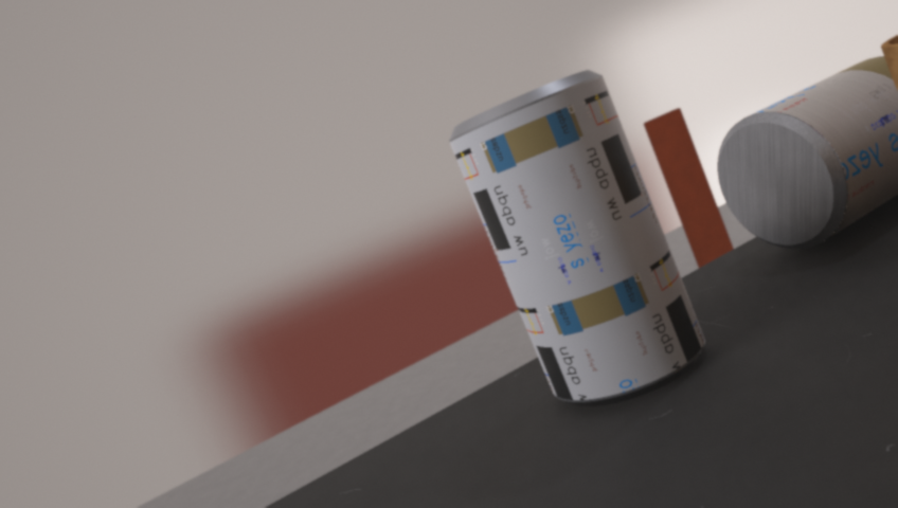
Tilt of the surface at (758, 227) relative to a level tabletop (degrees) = 90
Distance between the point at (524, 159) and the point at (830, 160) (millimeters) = 171
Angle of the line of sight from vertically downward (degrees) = 84
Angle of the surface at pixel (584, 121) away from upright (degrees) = 0
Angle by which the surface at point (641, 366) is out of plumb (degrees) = 0
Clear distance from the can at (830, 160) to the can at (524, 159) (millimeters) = 102
